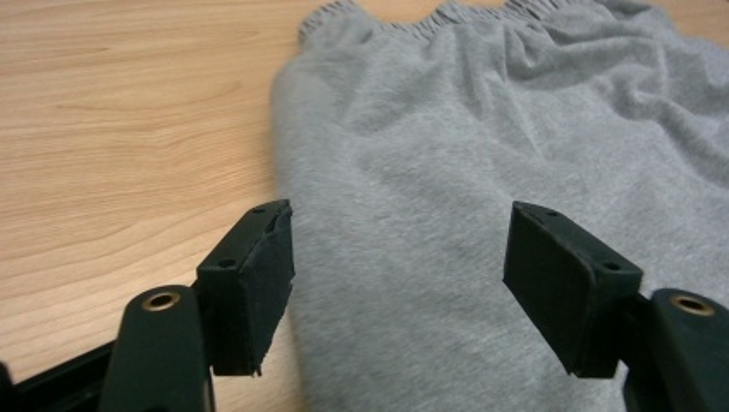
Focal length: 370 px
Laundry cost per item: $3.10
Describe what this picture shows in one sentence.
A grey fabric garment with a gathered edge lies on a light wooden surface, with two black gripper fingers open in front of it.
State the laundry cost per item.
$3.10 per item
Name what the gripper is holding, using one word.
Nothing
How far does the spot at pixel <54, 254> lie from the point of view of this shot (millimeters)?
152 millimetres
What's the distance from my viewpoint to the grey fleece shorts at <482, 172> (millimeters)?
194 millimetres
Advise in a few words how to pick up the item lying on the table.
Pinch a fold and lift gently
